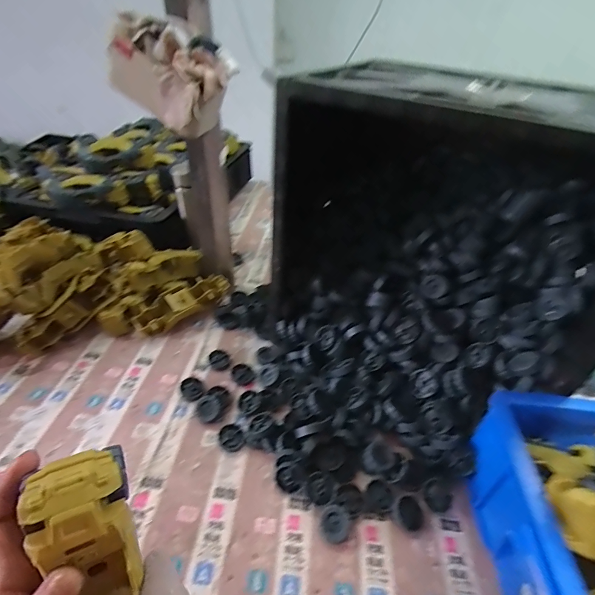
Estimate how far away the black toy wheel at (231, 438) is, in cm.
50.6
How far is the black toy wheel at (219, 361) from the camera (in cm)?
60.8
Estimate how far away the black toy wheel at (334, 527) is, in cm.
42.9
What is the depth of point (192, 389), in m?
0.555
